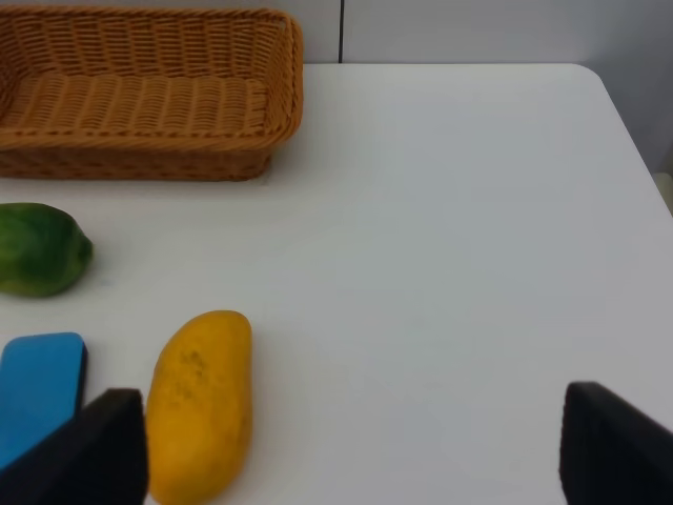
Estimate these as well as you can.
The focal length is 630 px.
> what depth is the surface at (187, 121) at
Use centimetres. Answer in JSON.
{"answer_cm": 57.4}
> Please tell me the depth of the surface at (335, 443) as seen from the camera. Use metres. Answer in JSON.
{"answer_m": 0.391}
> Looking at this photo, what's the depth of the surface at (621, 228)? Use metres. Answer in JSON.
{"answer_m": 0.515}
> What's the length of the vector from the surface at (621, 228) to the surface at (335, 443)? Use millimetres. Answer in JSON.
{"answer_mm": 295}
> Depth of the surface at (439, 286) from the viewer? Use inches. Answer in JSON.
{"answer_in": 18.6}
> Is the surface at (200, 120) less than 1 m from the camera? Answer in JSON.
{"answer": true}
